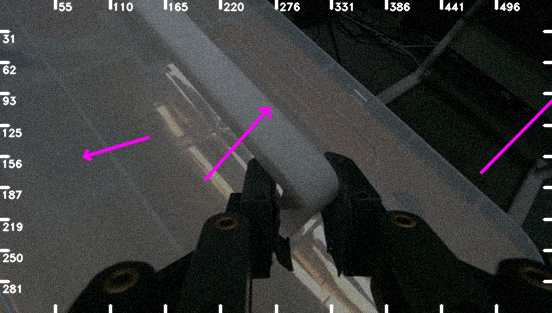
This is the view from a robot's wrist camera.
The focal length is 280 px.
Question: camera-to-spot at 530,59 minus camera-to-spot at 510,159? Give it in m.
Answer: roughly -0.19 m

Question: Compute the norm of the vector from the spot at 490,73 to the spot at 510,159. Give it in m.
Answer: roughly 0.45 m

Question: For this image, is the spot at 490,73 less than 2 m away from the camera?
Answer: yes

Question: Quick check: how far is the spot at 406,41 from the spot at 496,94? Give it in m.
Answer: roughly 0.62 m

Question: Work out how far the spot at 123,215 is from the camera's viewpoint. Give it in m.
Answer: roughly 0.26 m

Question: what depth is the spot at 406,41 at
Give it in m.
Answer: roughly 1.75 m

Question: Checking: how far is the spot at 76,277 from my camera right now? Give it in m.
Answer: roughly 0.22 m

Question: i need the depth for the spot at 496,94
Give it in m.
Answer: roughly 1.68 m

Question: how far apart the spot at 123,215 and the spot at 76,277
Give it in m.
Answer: roughly 0.06 m

